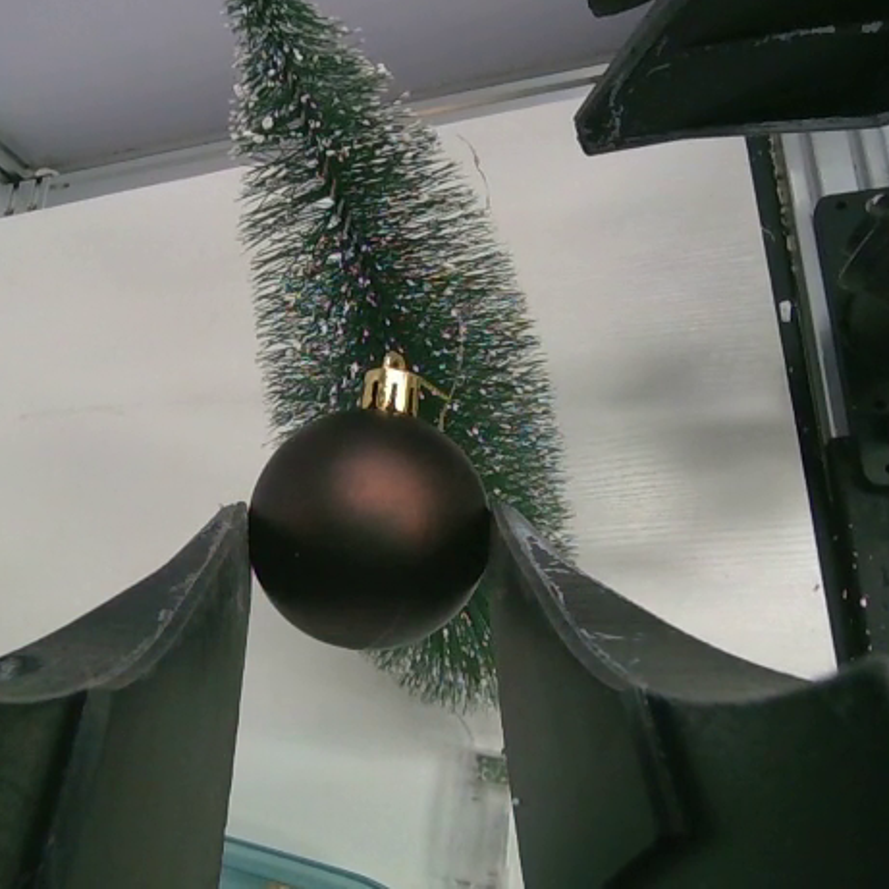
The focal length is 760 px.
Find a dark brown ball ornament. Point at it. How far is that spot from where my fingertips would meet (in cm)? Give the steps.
Where the fingertips would meet: pixel (375, 521), depth: about 14.9 cm
Dark brown ball ornament: pixel (367, 508), depth: about 13.2 cm
Ahead = object depth - fingertip depth = 13.2 - 14.9 = -1.7 cm
Right of the fingertips: about -0.1 cm
Down from the fingertips: about -0.4 cm
Distance = sqrt(ahead^2 + right^2 + down^2) = sqrt((-1.7)^2 + (-0.1)^2 + (-0.4)^2) = 1.7 cm
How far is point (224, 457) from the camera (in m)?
0.59
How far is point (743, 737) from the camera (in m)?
0.05
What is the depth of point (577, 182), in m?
0.57
